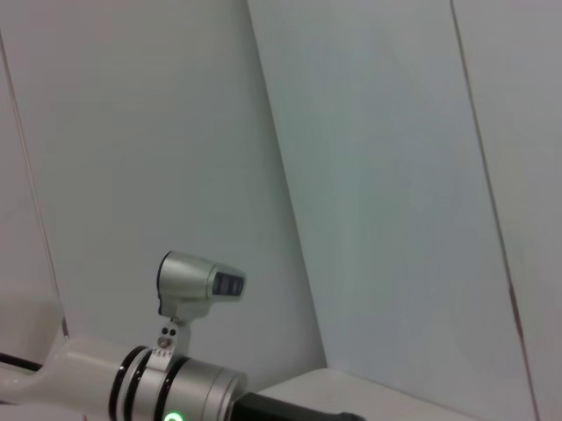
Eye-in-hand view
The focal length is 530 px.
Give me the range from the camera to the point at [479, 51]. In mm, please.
530 mm
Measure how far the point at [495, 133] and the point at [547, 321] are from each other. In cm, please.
19.4 cm
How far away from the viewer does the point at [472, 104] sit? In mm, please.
548 mm
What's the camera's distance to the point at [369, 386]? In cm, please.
79.5 cm
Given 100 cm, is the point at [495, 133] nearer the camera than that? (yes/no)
yes
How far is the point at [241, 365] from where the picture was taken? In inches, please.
33.6 in
